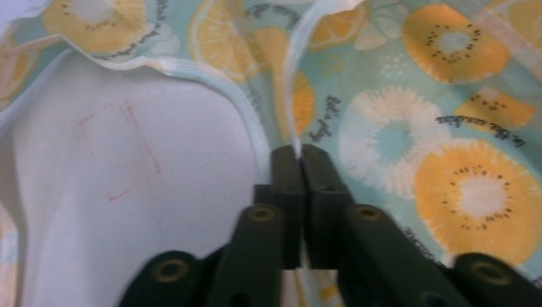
From the lens, the fruit-print bag near column 451, row 95 is about 4.8 inches away.
Relative to the camera, the surface at column 478, row 160 sits at a depth of 4.4 inches.
Along the camera's viewing axis, the surface at column 40, row 198 is 4.7 inches out.
The surface at column 442, row 39 sits 5.2 inches from the camera.
Given the surface at column 317, row 167 and the surface at column 176, row 35, the farther one from the lens is the surface at column 176, row 35.
The surface at column 347, row 253 sits 2.7 inches from the camera.
The surface at column 338, row 233 appears at a camera distance of 2.9 inches.
The 3D distance between the fruit-print bag near column 451, row 95 and the surface at column 478, row 160 comes to 1.2 inches.
